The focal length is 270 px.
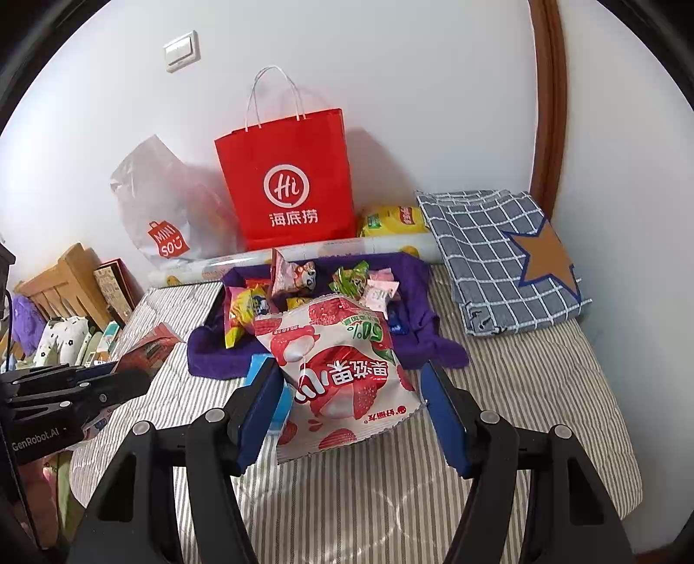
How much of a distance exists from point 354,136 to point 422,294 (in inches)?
14.06

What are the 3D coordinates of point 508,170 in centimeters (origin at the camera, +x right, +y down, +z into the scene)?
(37.2, -29.7, 51.1)

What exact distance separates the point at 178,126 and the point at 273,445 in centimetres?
65.7

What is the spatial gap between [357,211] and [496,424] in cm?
56.8

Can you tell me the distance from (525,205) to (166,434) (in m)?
0.607

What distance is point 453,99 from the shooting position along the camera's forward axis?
41.5 cm

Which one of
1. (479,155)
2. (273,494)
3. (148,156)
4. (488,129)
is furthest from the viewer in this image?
(479,155)

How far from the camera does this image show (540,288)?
366 mm

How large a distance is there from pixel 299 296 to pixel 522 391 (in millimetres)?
356

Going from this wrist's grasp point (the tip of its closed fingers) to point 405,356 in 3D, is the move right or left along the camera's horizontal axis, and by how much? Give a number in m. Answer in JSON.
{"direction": "right", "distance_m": 0.063}

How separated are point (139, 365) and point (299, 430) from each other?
0.377 ft

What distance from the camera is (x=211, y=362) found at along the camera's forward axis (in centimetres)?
31.9

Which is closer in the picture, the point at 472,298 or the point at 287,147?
the point at 472,298

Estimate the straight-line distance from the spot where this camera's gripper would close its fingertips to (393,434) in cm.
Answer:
18.7

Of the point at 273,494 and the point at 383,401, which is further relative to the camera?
the point at 273,494

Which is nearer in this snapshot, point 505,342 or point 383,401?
point 383,401

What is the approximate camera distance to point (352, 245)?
1.526ft

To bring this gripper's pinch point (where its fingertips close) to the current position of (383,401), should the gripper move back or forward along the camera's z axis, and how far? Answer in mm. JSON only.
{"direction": "back", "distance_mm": 24}

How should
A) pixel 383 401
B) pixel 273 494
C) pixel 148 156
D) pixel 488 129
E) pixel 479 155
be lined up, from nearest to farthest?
1. pixel 383 401
2. pixel 273 494
3. pixel 148 156
4. pixel 488 129
5. pixel 479 155

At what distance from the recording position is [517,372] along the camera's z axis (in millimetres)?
299

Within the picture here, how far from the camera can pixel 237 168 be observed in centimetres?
40.7

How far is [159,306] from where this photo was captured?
471mm

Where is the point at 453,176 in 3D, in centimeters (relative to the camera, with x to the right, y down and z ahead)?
(22.9, -26.9, 53.3)

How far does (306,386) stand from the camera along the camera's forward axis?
102mm

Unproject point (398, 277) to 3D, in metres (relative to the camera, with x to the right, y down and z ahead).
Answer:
(0.076, -0.028, 0.435)

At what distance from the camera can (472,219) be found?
47.0 cm

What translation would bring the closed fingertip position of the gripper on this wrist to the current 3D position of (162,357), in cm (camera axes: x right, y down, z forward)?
(-12.5, 0.4, 0.9)
